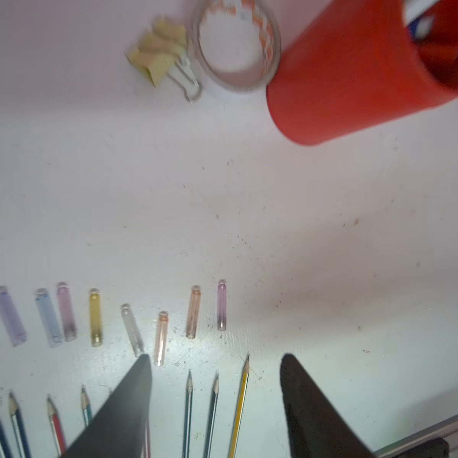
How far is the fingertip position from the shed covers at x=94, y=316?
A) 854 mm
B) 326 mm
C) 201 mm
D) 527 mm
C)
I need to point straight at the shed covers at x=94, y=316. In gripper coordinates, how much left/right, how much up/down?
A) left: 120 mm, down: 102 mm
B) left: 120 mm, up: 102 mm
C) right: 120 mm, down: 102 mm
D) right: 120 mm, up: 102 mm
A)
